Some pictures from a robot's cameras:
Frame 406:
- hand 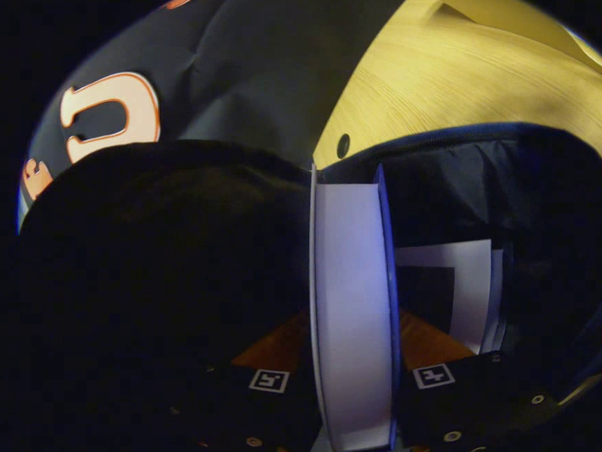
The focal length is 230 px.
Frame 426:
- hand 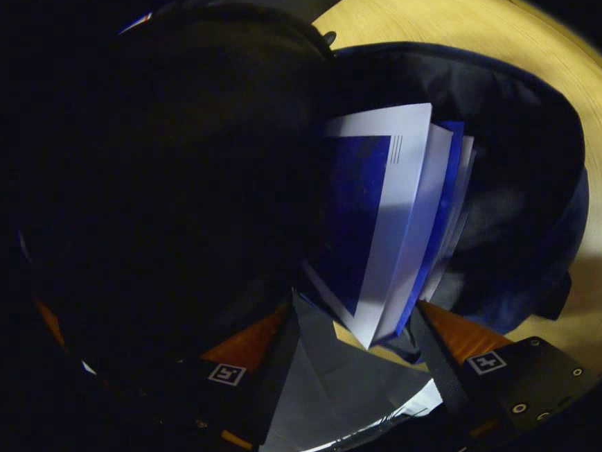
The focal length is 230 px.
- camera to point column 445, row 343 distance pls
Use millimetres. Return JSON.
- {"answer_mm": 76}
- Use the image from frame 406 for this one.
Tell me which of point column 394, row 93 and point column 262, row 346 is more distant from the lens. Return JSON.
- {"answer": "point column 394, row 93"}
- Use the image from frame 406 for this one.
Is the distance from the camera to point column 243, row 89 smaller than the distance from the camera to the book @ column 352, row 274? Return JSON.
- {"answer": false}
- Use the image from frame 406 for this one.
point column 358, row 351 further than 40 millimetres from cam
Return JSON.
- {"answer": true}
